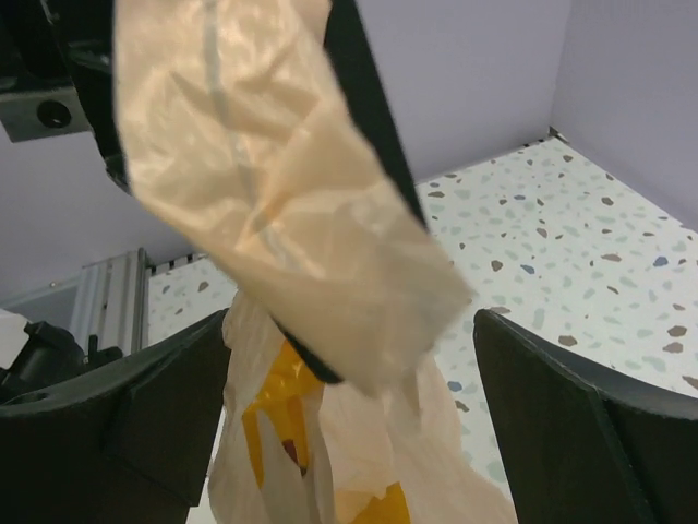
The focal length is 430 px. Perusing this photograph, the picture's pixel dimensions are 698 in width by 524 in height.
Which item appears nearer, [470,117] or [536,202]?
[536,202]

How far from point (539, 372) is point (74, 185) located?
0.67 meters

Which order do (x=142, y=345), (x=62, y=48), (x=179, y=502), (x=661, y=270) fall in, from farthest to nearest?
(x=142, y=345)
(x=661, y=270)
(x=179, y=502)
(x=62, y=48)

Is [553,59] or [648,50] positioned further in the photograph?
[553,59]

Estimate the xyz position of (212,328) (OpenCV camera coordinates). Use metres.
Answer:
(-0.043, 0.017, 0.126)

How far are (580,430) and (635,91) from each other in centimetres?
66.2

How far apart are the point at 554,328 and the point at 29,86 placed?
49.3cm

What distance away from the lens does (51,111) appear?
93 mm

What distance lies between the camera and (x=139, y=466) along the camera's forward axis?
84mm

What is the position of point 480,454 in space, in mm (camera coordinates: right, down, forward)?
(114, 173, 397)

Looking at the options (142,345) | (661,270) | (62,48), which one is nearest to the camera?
(62,48)

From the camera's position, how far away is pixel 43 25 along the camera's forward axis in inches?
3.64

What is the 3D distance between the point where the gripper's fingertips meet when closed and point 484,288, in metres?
0.41

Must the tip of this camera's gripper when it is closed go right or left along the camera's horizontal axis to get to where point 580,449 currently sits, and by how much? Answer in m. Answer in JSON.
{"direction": "right", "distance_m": 0.043}

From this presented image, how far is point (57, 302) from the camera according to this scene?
0.63 metres

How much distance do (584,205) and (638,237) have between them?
8.4 cm

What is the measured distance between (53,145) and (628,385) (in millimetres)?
666

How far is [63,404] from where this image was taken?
2.71 inches

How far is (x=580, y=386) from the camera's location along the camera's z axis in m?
0.08

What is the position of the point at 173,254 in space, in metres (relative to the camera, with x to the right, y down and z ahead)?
(-0.303, -0.023, 0.704)

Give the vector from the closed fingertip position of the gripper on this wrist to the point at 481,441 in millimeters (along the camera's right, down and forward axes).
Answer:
(119, 146, 255)

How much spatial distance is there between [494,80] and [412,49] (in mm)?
158

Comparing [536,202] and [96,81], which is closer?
[96,81]

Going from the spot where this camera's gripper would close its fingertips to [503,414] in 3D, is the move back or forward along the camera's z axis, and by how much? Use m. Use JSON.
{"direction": "back", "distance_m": 0.030}

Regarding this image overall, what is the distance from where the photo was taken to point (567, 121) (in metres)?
0.73

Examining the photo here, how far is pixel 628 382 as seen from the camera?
3.31 inches

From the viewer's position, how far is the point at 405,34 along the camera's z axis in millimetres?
589
